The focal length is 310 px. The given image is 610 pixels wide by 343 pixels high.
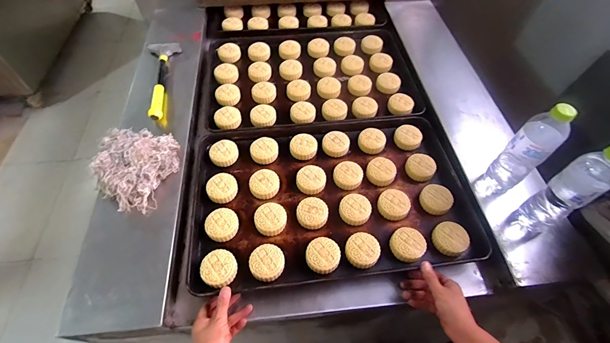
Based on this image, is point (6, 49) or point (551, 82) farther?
point (6, 49)

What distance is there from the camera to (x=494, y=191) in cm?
68.5

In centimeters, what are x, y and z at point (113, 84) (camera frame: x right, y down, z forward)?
(-131.1, -59.6, 209.7)

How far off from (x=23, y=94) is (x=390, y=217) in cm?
234.4

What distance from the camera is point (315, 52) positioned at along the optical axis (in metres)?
0.98

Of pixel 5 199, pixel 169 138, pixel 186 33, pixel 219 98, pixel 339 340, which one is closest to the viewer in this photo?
pixel 169 138

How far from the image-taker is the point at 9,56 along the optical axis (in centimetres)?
180.9

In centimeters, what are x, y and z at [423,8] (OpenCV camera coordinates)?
(42.6, -58.7, 110.5)

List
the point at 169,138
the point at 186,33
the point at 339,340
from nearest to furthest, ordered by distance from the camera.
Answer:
the point at 169,138 < the point at 186,33 < the point at 339,340

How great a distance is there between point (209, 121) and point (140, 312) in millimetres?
458

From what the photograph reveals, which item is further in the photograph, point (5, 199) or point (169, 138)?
point (5, 199)

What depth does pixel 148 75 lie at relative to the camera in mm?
856

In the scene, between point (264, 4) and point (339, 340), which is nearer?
point (264, 4)

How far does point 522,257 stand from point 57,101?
100.64 inches

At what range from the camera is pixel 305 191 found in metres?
0.70

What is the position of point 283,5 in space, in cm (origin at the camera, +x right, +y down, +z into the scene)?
(-7.7, -59.1, 109.2)

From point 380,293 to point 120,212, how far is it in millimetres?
554

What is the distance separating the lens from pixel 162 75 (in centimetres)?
87.0

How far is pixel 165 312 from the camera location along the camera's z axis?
555 mm

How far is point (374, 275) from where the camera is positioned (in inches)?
24.45

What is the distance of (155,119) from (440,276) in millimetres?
743

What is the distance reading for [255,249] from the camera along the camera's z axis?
0.61 metres

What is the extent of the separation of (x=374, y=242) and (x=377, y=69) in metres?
0.59
